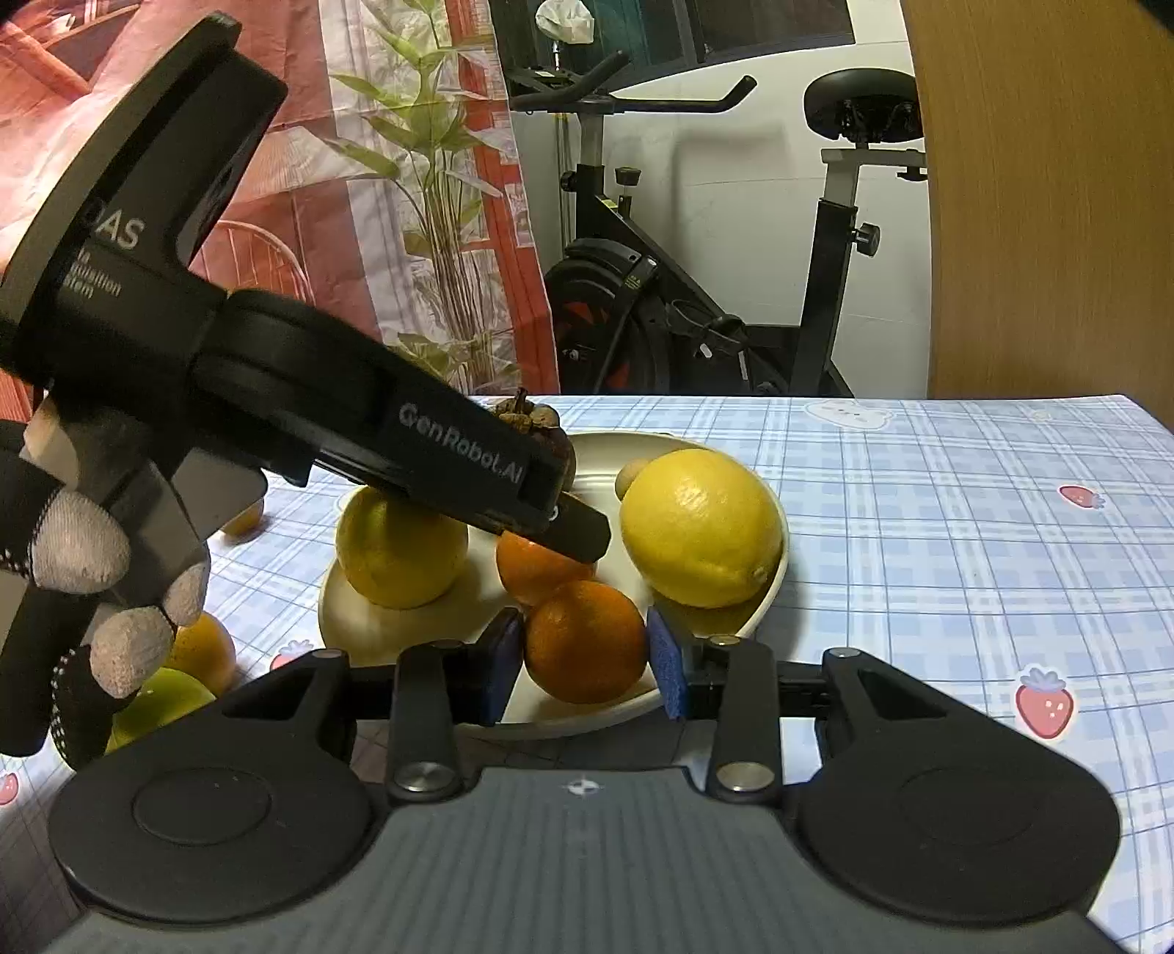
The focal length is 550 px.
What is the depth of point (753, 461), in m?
0.304
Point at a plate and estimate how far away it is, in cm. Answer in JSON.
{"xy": [352, 624], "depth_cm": 20.7}
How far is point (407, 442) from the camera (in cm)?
10.7
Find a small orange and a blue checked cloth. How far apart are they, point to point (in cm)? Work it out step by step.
Small orange: at (585, 637), depth ≈ 12.7 cm
Blue checked cloth: at (943, 555), depth ≈ 20.0 cm
Difference across the image ≈ 15.7 cm
Depth difference = 20.0 - 12.7 = 7.3 cm
Total distance = √(difference across the image² + depth difference²) = √(15.7² + 7.3²) = 17.3 cm
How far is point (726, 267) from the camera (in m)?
1.216
